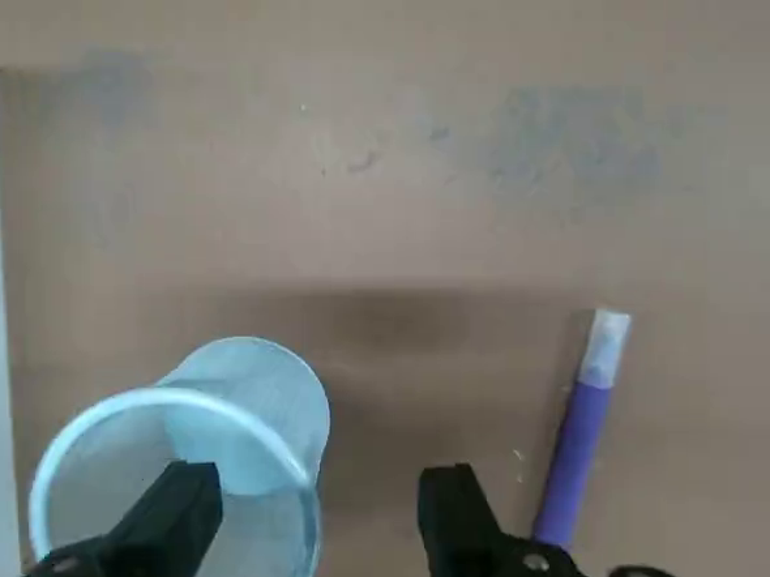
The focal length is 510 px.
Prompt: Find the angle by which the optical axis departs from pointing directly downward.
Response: 6 deg

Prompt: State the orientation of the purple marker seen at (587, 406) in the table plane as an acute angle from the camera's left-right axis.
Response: 78 deg

